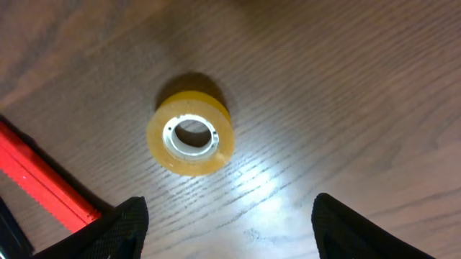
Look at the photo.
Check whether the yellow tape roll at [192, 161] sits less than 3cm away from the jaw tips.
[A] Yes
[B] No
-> B
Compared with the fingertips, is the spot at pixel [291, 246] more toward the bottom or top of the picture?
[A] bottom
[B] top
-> A
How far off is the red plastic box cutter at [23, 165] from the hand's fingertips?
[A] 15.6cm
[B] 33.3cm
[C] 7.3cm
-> A
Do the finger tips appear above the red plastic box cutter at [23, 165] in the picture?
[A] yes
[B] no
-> B
